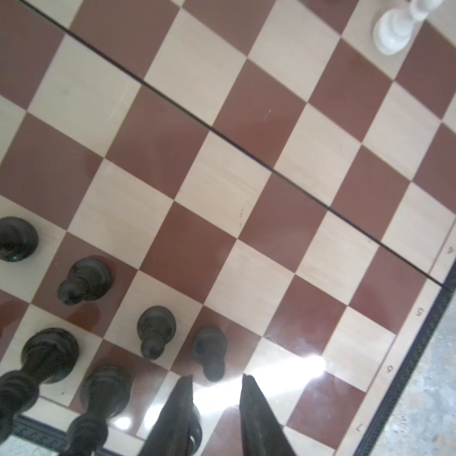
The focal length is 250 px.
Seen from the wrist camera, the black pawn @ x=209, y=350 is offset from the fingertips by 2 mm left.
The gripper's remaining advance to be level with the black pawn @ x=209, y=350 is 15 mm.
On the wrist cam picture, the black pawn @ x=209, y=350 is away from where the fingers aim, vertically, by 3 mm up.
